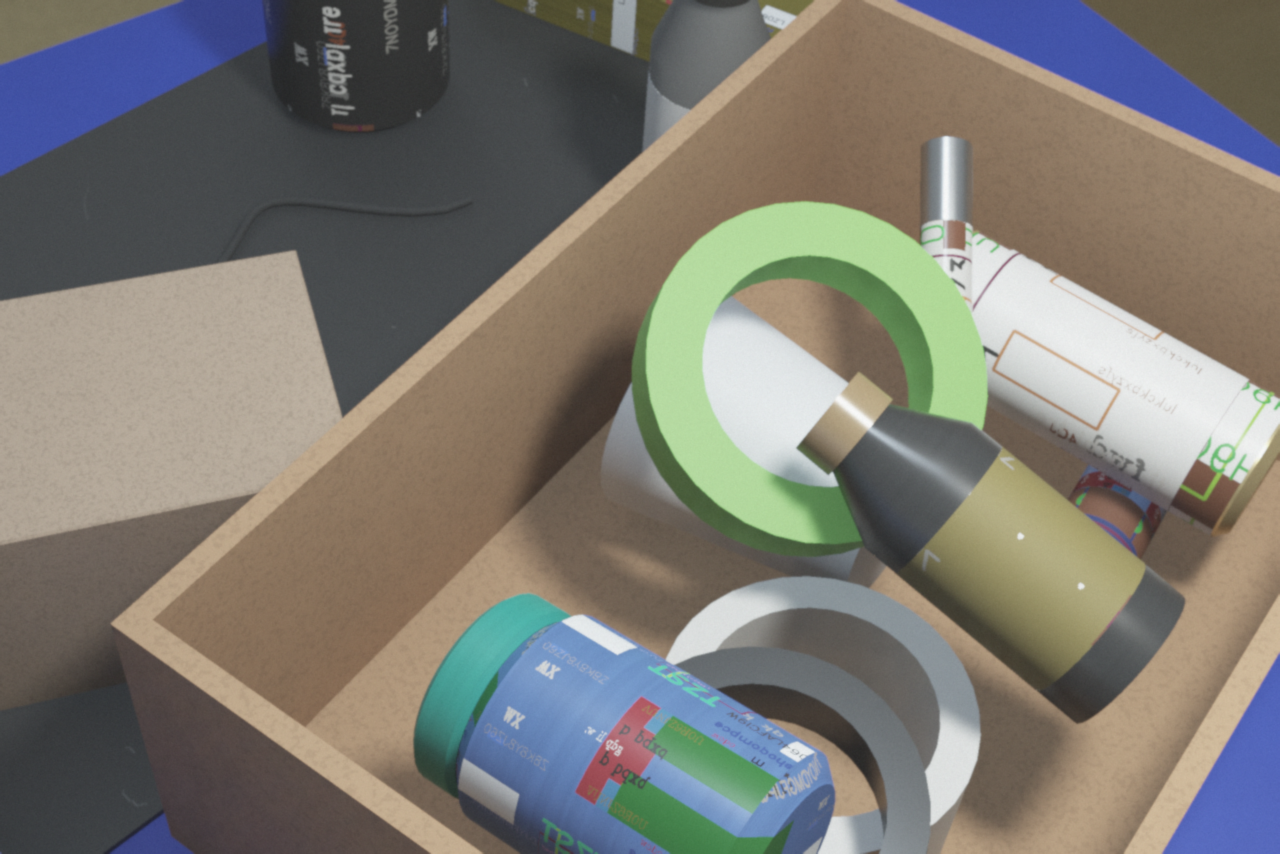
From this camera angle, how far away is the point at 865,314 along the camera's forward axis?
75.2 cm

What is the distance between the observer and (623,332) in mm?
676

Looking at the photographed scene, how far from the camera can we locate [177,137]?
0.802 metres

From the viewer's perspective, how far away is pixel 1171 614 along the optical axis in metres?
0.526

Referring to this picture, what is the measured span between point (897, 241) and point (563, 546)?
168mm

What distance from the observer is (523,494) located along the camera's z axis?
0.671m

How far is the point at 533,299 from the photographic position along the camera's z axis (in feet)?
1.963

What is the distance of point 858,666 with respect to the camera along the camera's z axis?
614 millimetres

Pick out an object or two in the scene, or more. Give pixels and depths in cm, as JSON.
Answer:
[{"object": "bottle", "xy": [995, 548], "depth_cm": 52.3}]

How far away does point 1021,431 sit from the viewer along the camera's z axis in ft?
2.347

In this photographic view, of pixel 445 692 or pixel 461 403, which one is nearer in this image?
pixel 445 692

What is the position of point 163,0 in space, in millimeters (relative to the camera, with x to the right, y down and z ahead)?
(-562, -503, 2159)

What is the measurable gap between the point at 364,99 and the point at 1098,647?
1.377 feet

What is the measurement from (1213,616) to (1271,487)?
0.071 m

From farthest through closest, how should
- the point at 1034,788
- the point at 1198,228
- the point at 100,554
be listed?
the point at 1198,228, the point at 1034,788, the point at 100,554

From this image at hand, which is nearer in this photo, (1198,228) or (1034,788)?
(1034,788)

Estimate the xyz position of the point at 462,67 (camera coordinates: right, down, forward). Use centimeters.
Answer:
(-8.2, -16.6, 84.5)

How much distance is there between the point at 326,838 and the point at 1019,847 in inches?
9.19
